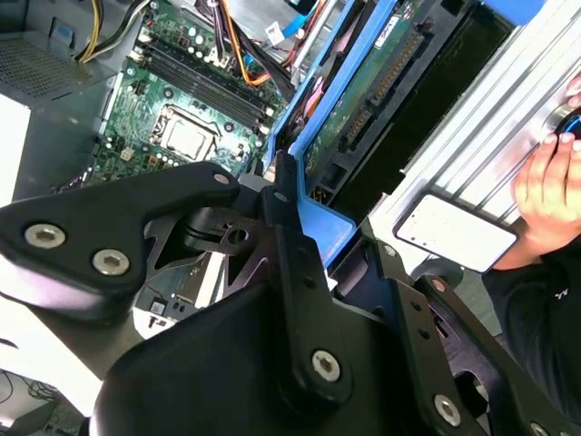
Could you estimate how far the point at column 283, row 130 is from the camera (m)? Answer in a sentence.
The image puts the point at column 283, row 130 at a depth of 0.227 m.
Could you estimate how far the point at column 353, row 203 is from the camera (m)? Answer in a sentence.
The image puts the point at column 353, row 203 at a depth of 0.136 m.
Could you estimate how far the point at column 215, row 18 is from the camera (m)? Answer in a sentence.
The image puts the point at column 215, row 18 at a depth of 0.309 m.
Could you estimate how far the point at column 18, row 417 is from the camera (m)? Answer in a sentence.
The image puts the point at column 18, row 417 at a depth of 1.992 m.
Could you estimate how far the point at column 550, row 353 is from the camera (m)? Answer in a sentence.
The image puts the point at column 550, row 353 at a depth of 0.543 m.
